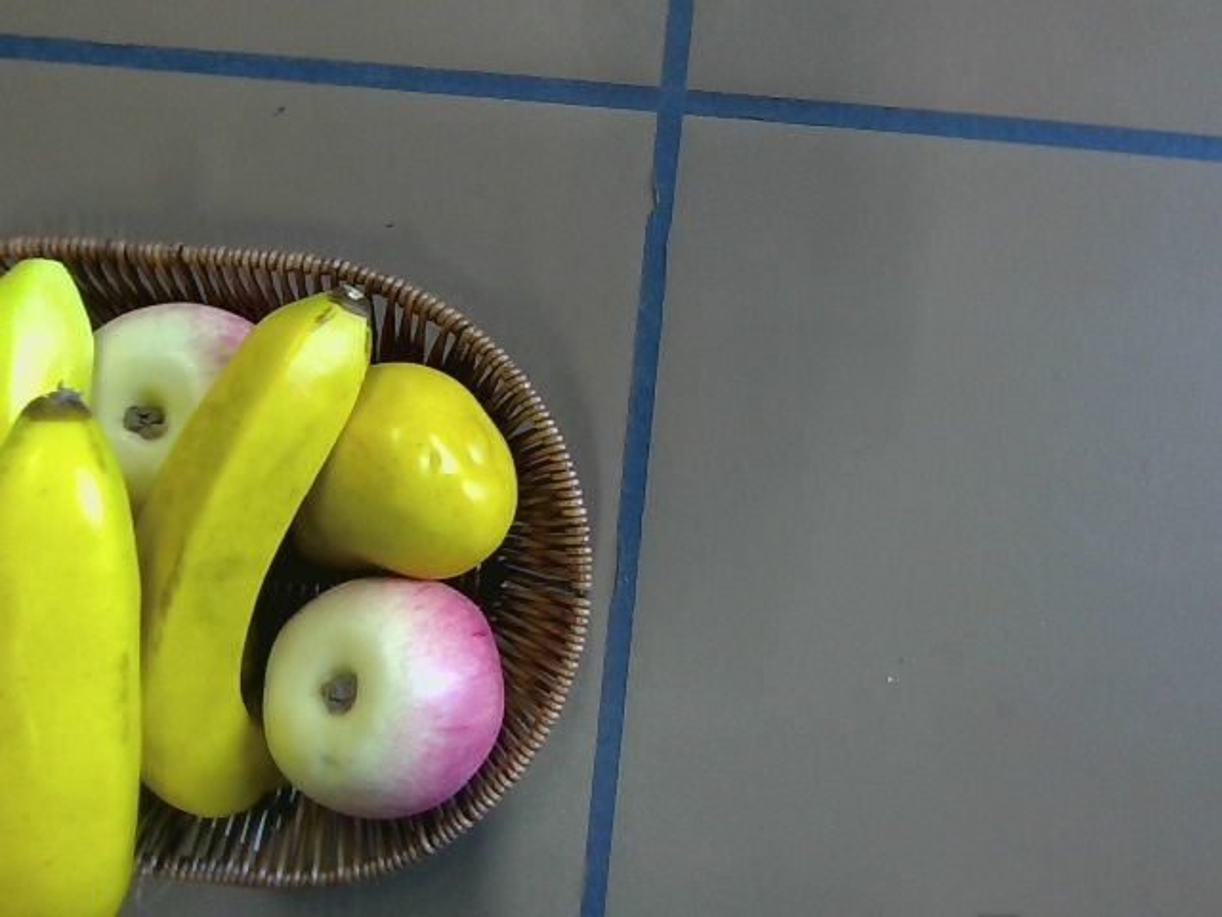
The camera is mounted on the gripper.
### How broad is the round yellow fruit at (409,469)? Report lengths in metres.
0.065 metres.

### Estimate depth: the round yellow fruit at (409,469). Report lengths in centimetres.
28.2 centimetres.

